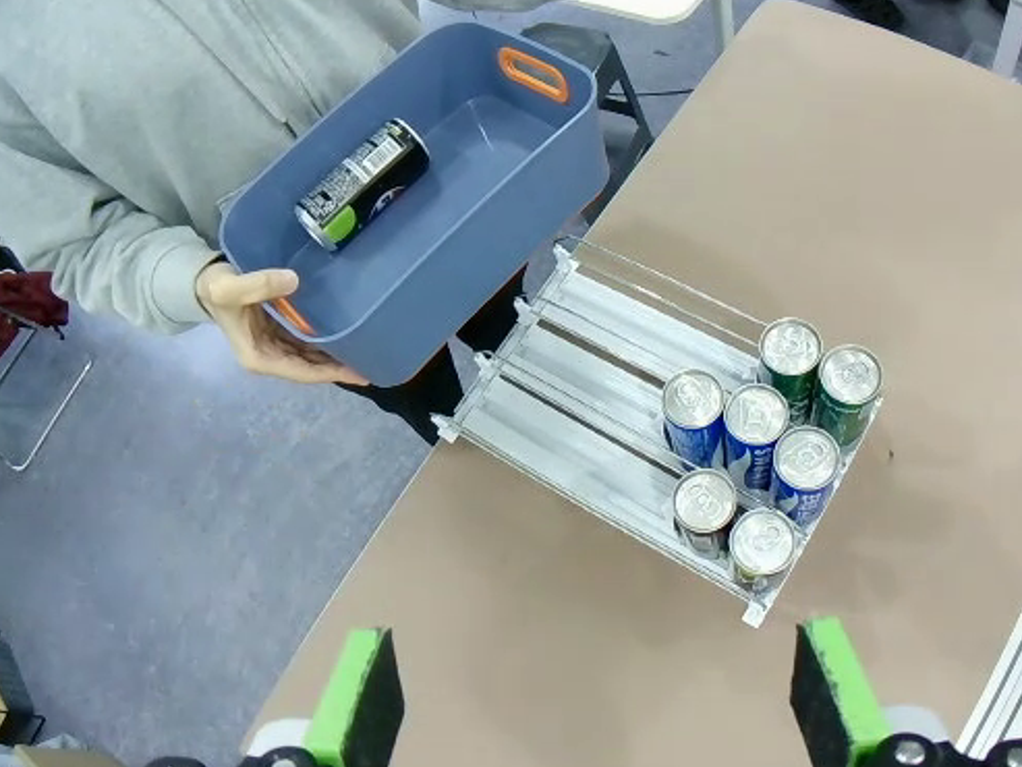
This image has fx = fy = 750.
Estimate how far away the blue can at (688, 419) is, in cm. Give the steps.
True span ≈ 4.4 cm
Edge pixels: (666, 419), (722, 419)
Span in pixels = 722 − 666 = 56 px
Depth = focal length × true span / span in pixels = 750 × 4.4 / 56 = 58.9 cm
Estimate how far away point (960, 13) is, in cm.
202.7
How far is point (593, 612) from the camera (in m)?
0.68
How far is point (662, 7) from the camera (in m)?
0.97
